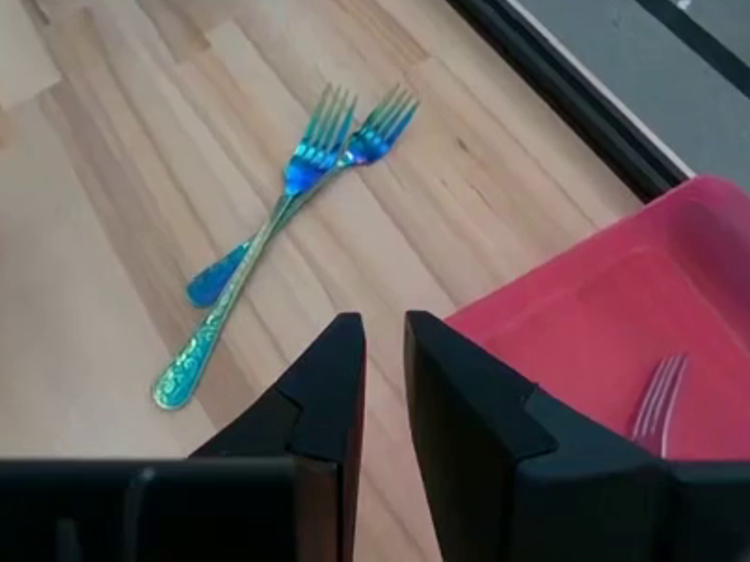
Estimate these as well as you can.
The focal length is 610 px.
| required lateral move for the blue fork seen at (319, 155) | left |
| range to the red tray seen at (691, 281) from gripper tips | 29.3 cm |
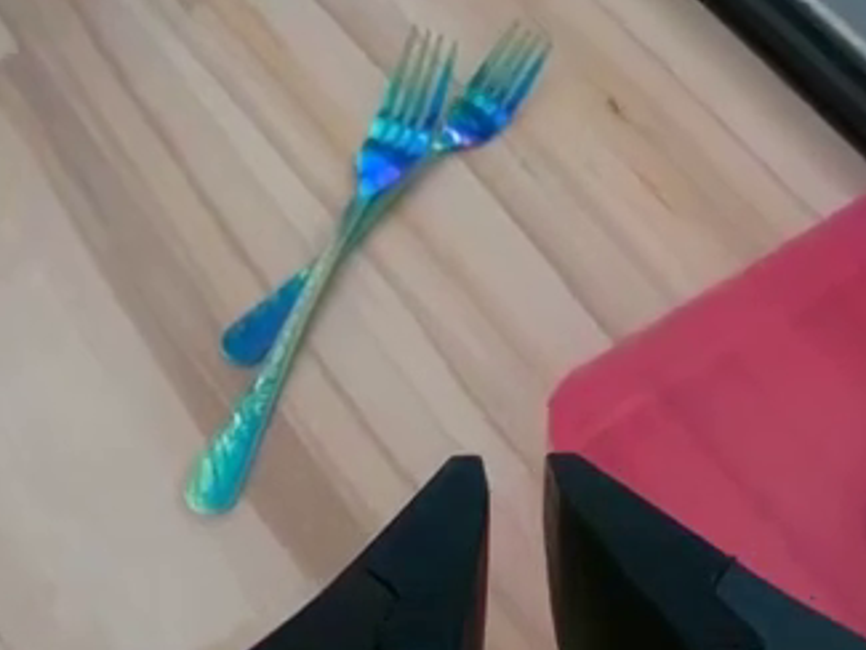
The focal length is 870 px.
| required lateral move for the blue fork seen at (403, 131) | left |
